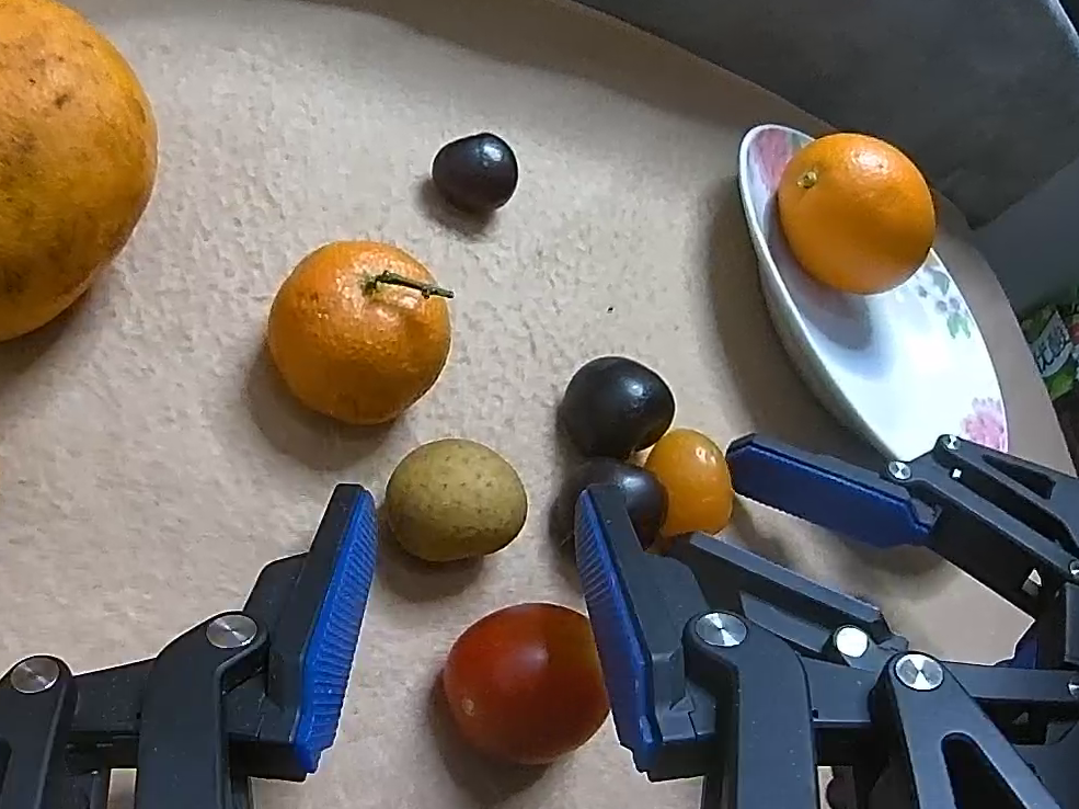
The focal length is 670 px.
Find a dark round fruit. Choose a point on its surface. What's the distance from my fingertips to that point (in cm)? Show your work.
Where the fingertips would meet: at (475, 504), depth ≈ 13.1 cm
Dark round fruit: at (613, 410), depth ≈ 15.4 cm
Ahead = object depth - fingertip depth = 15.4 - 13.1 = 2.3 cm
Right of the fingertips ≈ 3.2 cm
Down from the fingertips ≈ -1.6 cm
Straight-line distance = √(ahead² + right² + down²) = √(2.3² + 3.2² + (-1.6)²) = 4.3 cm
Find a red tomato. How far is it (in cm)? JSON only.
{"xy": [523, 686], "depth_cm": 10.2}
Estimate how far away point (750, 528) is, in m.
0.176
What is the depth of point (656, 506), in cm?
14.5
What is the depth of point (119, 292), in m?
0.129
